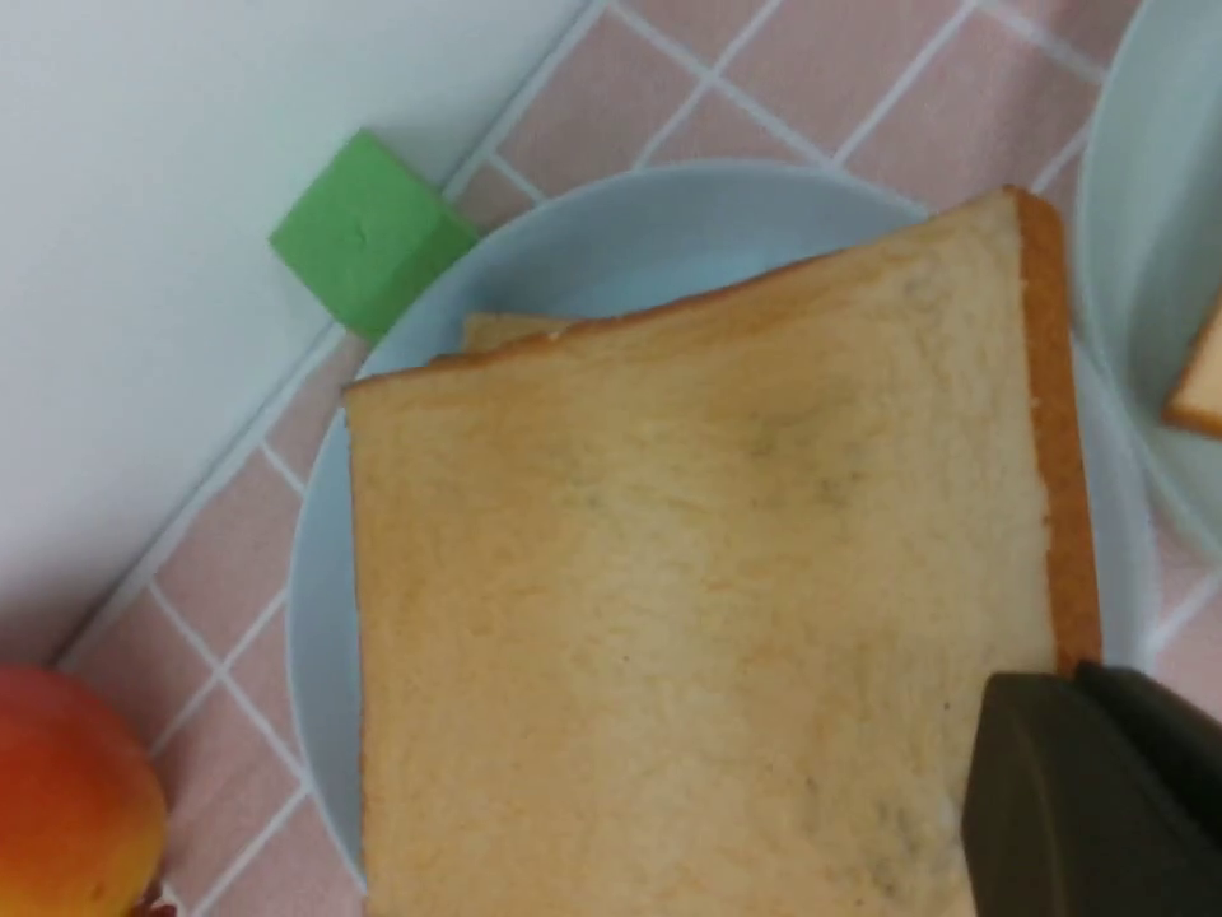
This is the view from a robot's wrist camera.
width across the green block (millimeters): 38
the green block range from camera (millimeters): 280
